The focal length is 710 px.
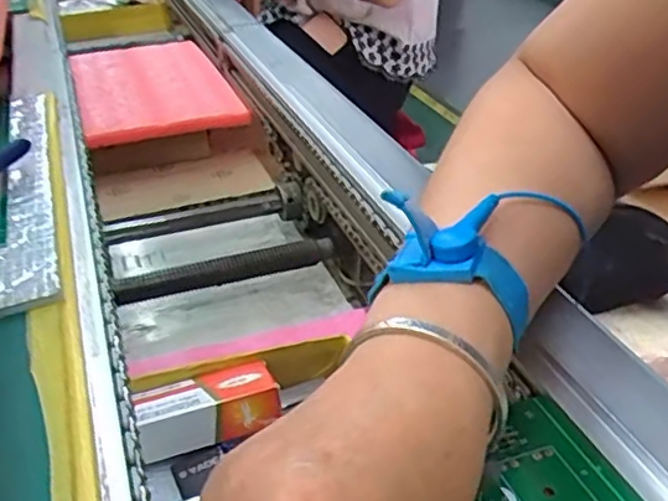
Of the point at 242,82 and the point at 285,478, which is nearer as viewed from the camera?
the point at 285,478

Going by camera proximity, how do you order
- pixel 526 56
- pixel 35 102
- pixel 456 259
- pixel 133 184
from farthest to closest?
pixel 133 184 > pixel 35 102 > pixel 526 56 > pixel 456 259

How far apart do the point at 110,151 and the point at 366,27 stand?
56.2 centimetres

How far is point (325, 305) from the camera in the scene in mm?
535

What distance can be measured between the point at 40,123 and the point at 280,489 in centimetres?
42.5

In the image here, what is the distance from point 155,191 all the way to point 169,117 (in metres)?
0.078

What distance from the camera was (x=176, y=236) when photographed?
599mm

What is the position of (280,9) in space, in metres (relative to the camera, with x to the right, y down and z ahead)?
(-0.084, -0.382, 1.134)

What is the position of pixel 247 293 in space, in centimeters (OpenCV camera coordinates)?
(-6.6, 3.3, 54.7)

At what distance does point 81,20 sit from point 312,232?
0.771 meters

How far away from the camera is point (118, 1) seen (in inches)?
49.02

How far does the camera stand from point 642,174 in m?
0.352

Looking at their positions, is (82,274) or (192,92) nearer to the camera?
(82,274)

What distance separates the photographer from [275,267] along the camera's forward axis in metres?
0.532

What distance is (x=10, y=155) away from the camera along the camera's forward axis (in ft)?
1.416

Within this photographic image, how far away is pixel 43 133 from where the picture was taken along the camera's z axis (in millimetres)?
497

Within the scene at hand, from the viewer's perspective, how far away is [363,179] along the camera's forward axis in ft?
1.543

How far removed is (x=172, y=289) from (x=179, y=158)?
25.1 cm

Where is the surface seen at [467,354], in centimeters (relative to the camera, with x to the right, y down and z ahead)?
(4.2, 3.3, 22.5)

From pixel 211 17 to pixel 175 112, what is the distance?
19.0 centimetres

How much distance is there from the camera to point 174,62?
33.28 inches

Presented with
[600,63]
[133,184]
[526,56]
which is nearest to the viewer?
[600,63]

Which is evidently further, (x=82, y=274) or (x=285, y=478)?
(x=82, y=274)
